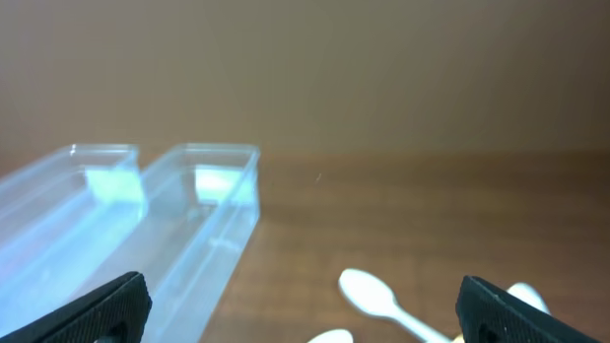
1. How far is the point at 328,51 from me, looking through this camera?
Looks like 547 mm.
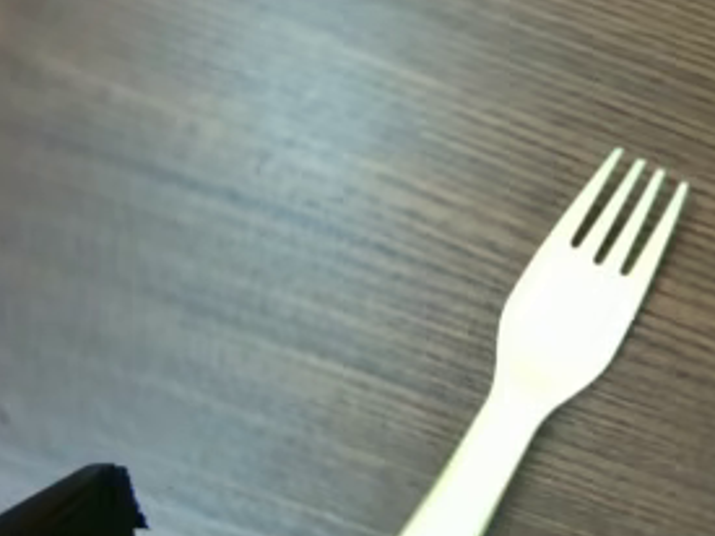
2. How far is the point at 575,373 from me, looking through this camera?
Looks like 183 mm.
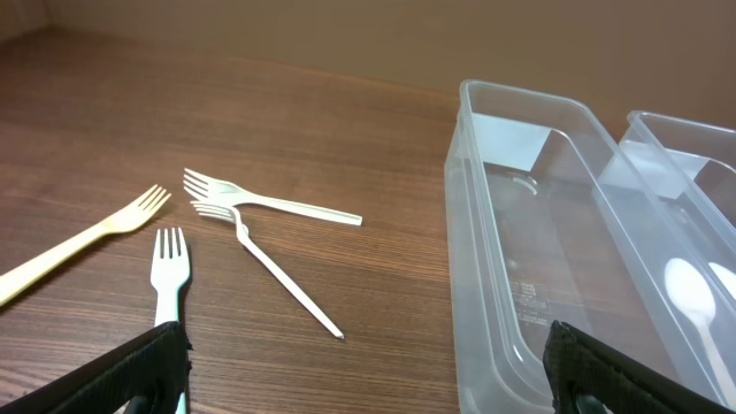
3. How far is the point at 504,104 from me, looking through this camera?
Looks like 385 mm.
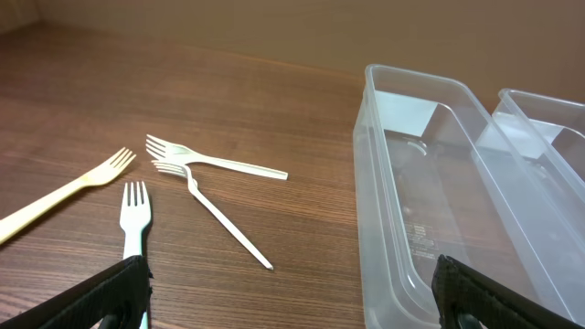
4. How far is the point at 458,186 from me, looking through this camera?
Looks like 372 mm.
